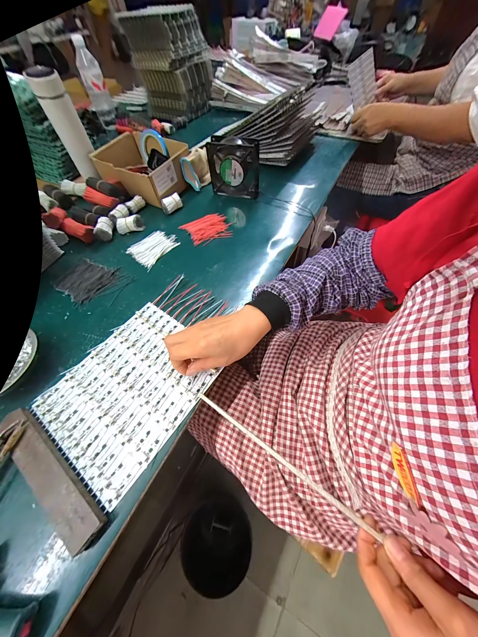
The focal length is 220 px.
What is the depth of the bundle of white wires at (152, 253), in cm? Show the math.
Edges: (139, 264), (174, 234)
Physical span ≈ 10.3 cm
Span in pixels = √((174 − 139)² + (264 − 234)²) = 46 px
Distance from the camera = focal length × physical span / span in pixels = 220 × 10.3 / 46 = 49.3 cm
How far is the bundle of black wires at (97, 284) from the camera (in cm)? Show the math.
Edges: (54, 287), (132, 279)
Physical span ≈ 16.2 cm
Span in pixels = √((132 − 54)² + (287 − 279)²) = 78 px
Distance from the camera = focal length × physical span / span in pixels = 220 × 16.2 / 78 = 45.7 cm
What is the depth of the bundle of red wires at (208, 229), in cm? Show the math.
Edges: (179, 228), (225, 216)
Physical span ≈ 11.2 cm
Span in pixels = √((225 − 179)² + (228 − 216)²) = 48 px
Distance from the camera = focal length × physical span / span in pixels = 220 × 11.2 / 48 = 51.3 cm
